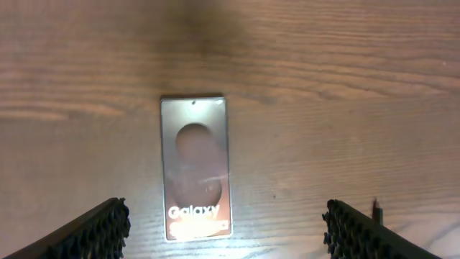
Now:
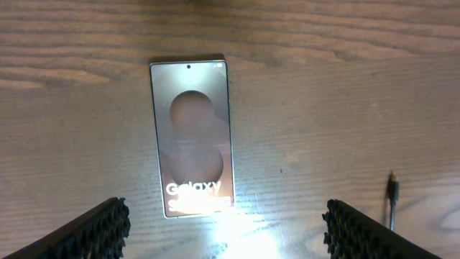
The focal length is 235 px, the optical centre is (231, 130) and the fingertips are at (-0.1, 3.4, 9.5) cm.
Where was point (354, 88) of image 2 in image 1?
[336, 123]
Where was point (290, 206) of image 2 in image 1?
[283, 231]
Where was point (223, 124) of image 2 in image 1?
[222, 153]
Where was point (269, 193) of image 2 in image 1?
[264, 218]
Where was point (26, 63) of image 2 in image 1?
[54, 98]
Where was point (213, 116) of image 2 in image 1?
[213, 146]
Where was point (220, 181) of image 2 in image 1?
[218, 205]
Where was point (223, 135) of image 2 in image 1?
[221, 163]
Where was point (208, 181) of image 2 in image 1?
[208, 205]
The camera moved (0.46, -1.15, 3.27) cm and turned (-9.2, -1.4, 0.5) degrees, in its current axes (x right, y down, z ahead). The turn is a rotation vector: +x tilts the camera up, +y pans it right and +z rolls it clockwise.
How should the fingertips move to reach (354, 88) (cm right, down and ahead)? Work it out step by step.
In image 1: (336, 123)
Lens distortion: small
Without the rotation = (336, 123) rotated by (9.2, 1.4, -0.5) degrees = (345, 83)
Shift in x = 345 − 354 = -9 px, too small to triangulate
Estimated depth ≈ 26.6 cm
Right of the camera ≈ 14.1 cm
Down from the camera ≈ -4.7 cm
Offset = (right, down, depth) − fingertips = (14.1, -4.7, 26.6) − (-0.1, 3.4, 9.5) = (14.2, -8.1, 17.1) cm
Would the fingertips close on that exact spot? no
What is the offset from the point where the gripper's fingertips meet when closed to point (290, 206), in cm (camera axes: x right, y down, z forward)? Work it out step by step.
In image 1: (283, 231)
Lens distortion: small
Without the rotation = (283, 231) rotated by (9.2, 1.4, -0.5) degrees = (287, 189)
Shift in y = 189 − 206 = -17 px
Pixels from centre = 189 − 130 = 59 px
Depth = (focal length × move down − pixels from centre × move ahead) / shift = (235 × (-1.15) − 59 × 3.27) / (-17) = (-270.25 − 192.93) / (-17) = -463.18 / (-17) = 27.2 cm
Right of the camera = (x − centre x) × depth / focal length = (290 − 231) × 27.2 / 235 = 6.8 cm
Down from the camera = (y − centre y) × depth / focal length = (206 − 130) × 27.2 / 235 = 8.8 cm
Offset = (right, down, depth) − fingertips = (6.8, 8.8, 27.2) − (-0.1, 3.4, 9.5) = (6.9, 5.4, 17.7) cm
Would the fingertips close on that exact spot? no
